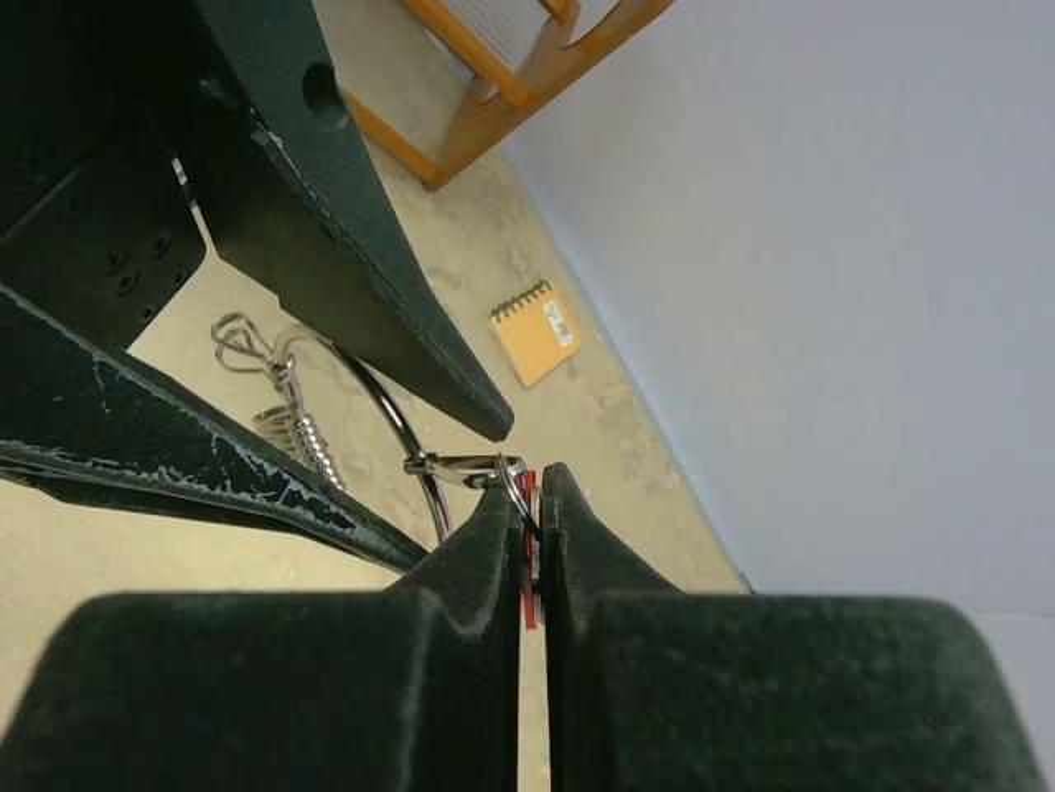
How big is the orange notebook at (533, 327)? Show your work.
True size ≈ 8.4 cm
Endpoints: (517, 297), (555, 367)
Size in the image = √((555 − 517)² + (367 − 297)²) = 80 px
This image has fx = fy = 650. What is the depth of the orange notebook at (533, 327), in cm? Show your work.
Distance = focal length × true size / size in the image = 650 × 8.4 / 80 = 68.2 cm
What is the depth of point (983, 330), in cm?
56.7
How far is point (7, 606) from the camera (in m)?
0.371
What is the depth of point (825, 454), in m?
0.724
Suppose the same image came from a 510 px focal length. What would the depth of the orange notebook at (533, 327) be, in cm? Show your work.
Distance = focal length × true size / size in the image = 510 × 8.4 / 80 = 53.5 cm
